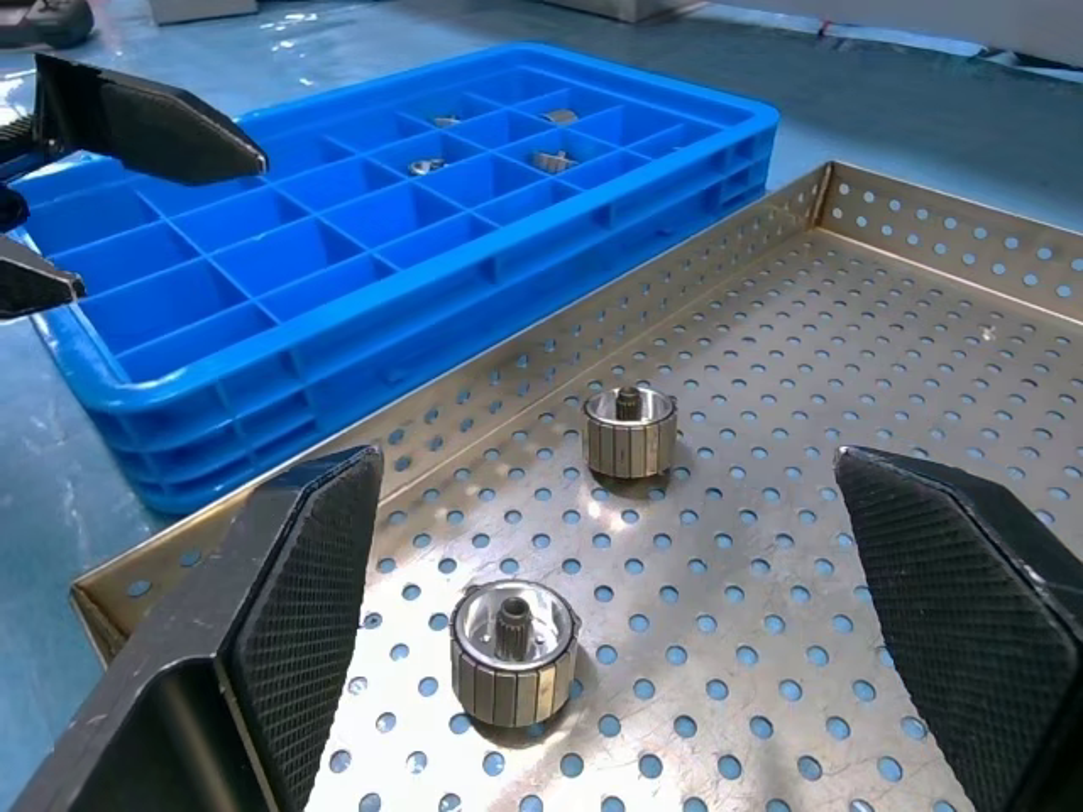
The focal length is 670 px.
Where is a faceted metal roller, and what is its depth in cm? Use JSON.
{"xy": [513, 626], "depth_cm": 17.4}
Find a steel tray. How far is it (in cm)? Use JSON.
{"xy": [867, 308], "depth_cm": 32.9}
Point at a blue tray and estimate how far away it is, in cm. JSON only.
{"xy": [258, 312], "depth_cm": 27.5}
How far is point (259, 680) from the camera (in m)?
0.060
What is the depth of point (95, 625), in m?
0.171
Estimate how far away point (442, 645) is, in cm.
20.3
